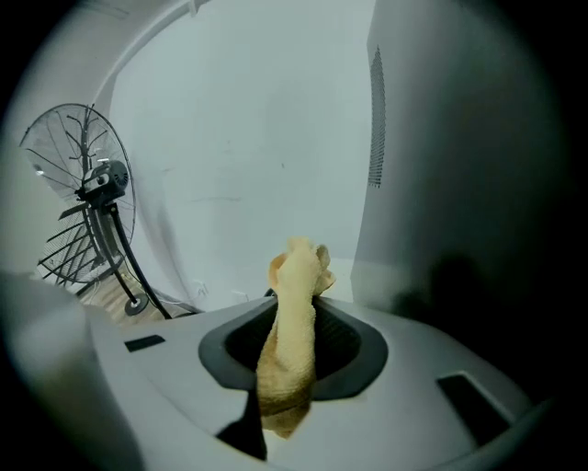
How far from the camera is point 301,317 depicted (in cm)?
8.9

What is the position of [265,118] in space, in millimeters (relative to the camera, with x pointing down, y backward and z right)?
(-350, -358, -93)

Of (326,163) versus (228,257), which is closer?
(326,163)

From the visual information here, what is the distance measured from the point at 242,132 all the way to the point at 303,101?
8.53 inches

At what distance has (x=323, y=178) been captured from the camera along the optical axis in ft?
1.320

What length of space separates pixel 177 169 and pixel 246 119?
366 mm

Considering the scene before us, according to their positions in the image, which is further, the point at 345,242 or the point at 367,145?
the point at 345,242

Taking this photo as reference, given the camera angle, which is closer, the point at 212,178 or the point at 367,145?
the point at 367,145

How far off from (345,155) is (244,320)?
445 millimetres

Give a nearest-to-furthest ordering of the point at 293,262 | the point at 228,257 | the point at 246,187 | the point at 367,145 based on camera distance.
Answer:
the point at 293,262
the point at 367,145
the point at 246,187
the point at 228,257

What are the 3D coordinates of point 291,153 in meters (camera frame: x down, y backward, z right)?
(-0.235, -0.390, -0.012)

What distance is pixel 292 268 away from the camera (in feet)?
0.339

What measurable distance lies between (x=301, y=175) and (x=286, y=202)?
3.97 inches

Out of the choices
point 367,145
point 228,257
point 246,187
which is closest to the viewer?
point 367,145

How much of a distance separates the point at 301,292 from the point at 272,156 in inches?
16.42

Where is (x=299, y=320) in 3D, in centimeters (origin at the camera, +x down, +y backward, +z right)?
(6.4, -8.8, 0.2)

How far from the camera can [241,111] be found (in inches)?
13.94

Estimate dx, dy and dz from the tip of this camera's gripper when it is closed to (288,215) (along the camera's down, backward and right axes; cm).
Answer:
(-10.1, -35.2, -1.8)

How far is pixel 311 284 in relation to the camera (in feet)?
0.332

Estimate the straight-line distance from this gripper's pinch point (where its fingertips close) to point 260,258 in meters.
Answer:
0.456

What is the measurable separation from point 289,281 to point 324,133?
0.423 meters

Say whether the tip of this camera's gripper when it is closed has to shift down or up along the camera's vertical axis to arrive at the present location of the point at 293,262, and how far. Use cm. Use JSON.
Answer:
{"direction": "up", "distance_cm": 2.8}

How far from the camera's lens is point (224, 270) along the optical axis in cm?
60.3

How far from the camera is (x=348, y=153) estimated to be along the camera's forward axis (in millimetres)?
365

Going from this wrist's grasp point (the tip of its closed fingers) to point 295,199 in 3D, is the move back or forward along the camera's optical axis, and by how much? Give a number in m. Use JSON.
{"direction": "forward", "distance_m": 0.330}

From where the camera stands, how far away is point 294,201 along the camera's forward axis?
1.443 feet

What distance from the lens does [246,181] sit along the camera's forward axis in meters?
0.439
